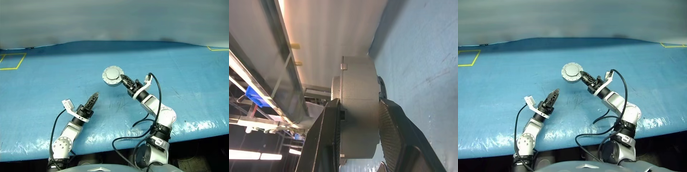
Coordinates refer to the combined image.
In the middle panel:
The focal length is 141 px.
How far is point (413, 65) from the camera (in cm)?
28.2
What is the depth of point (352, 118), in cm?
8.9
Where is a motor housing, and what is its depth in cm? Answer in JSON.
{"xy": [359, 122], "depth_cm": 8.9}
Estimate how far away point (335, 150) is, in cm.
6.2
